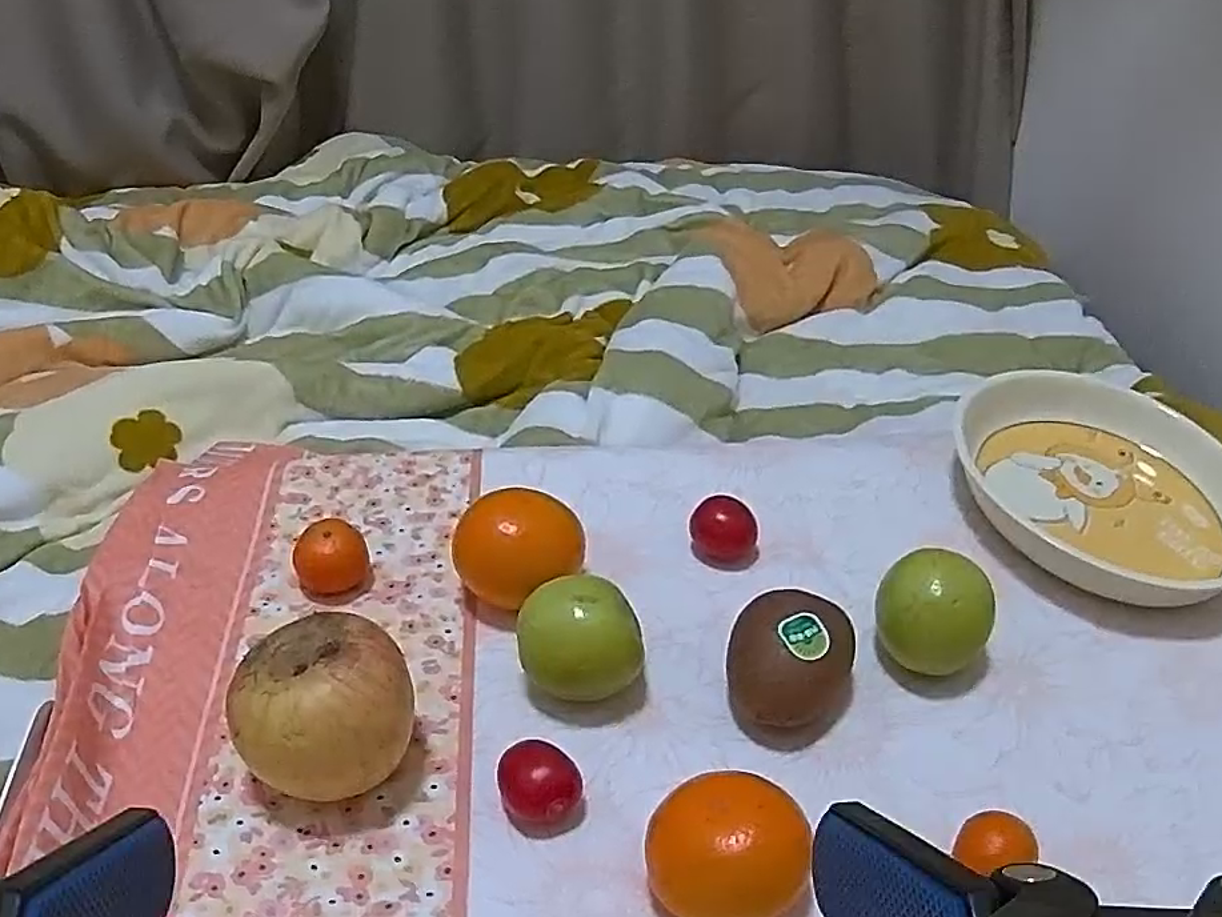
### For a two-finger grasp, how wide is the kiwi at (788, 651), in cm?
5.2

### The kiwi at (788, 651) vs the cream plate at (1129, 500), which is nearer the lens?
kiwi

